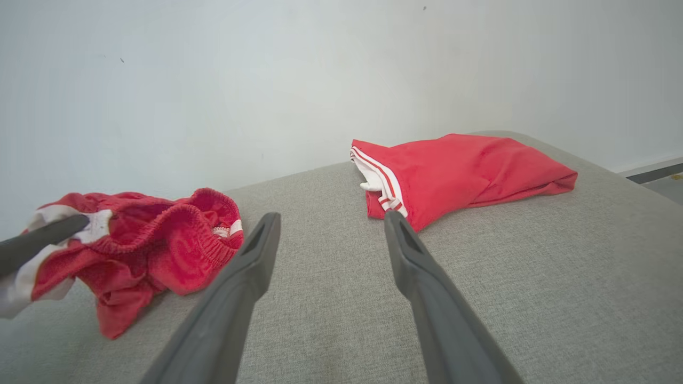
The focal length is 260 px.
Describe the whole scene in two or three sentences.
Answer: Red fabric with white trim lies on a grey, cloth-like surface in front of a plain pale wall. The piece on the right looks folded and lies flat, while the one on the left is bunched up with a dark, narrow object reaching over it from the edge of the view. Two dark gripper fingers extend into the scene from the bottom.
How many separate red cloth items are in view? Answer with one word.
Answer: Two
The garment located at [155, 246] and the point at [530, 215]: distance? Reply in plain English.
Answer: It comes to 33.4 centimetres.
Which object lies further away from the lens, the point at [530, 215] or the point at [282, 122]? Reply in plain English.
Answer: The point at [282, 122] lies farther out.
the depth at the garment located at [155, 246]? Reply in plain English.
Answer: That's 21.7 centimetres.
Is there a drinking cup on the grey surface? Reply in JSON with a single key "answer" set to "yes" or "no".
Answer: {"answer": "no"}
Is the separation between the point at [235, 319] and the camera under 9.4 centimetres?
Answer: Yep.
